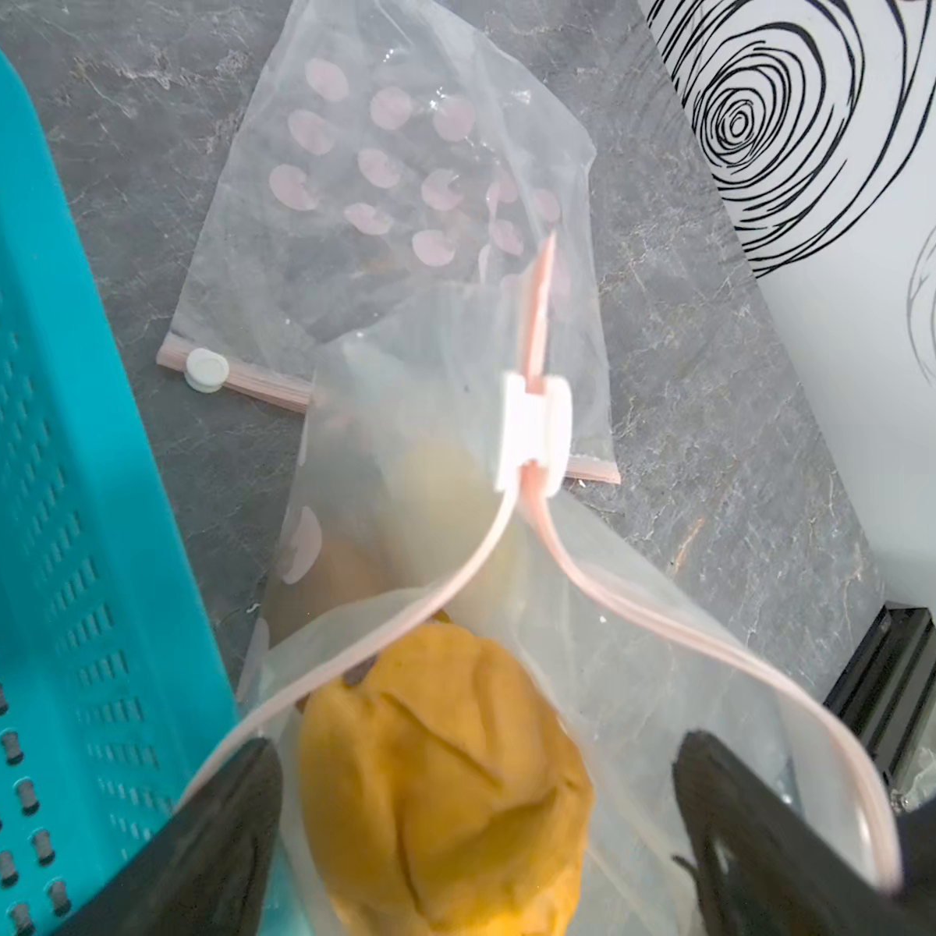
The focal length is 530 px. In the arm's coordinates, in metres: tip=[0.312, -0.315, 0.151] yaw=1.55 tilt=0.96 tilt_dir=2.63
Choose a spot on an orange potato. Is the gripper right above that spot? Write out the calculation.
Orange potato: at (443, 778)
Going straight down, the gripper lands at: (446, 760)
Error right in the picture ≈ 0.000 m
Error up in the picture ≈ -0.003 m
Picture right, in the arm's axes = (cos(yaw), sin(yaw)) = (cos(1.55), sin(1.55)) = (0.021, 1.000)
Picture up, in the arm's axes = (-sin(yaw), cos(yaw)) = (-1.000, 0.021)
Move = error right × picture right + error up × picture up = 0.000 × (0.021, 1.000) + (-0.003) × (-1.000, 0.021) = (0.003, 0.000) m
Goal = tip + move = (0.312, -0.315) + (0.003, 0.000) = (0.315, -0.315) m
Distance to move = √(0.003² + 0.000²) = 0.003 m
Lined up (within 0.02 m)? 0.003 < 0.02, so yes
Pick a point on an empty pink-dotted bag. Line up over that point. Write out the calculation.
Empty pink-dotted bag: at (381, 203)
Going straight down, the gripper lands at: (446, 760)
Error right in the picture ≈ 0.026 m (measured in the arm's xy plane; from this camera angle, the point appears left of the landing spot)
Error up in the picture ≈ 0.249 m
Picture right, in the arm's axes = (cos(yaw), sin(yaw)) = (cos(1.55), sin(1.55)) = (0.021, 1.000)
Picture up, in the arm's axes = (-sin(yaw), cos(yaw)) = (-1.000, 0.021)
Move = error right × picture right + error up × picture up = 0.026 × (0.021, 1.000) + 0.249 × (-1.000, 0.021) = (-0.248, 0.031) m
Goal = tip + move = (0.312, -0.315) + (-0.248, 0.031) = (0.064, -0.284) m
Distance to move = √((-0.248)² + 0.031²) = 0.250 m
Lined up before the move (within 0.02 m)? 0.250 ≥ 0.02, so no
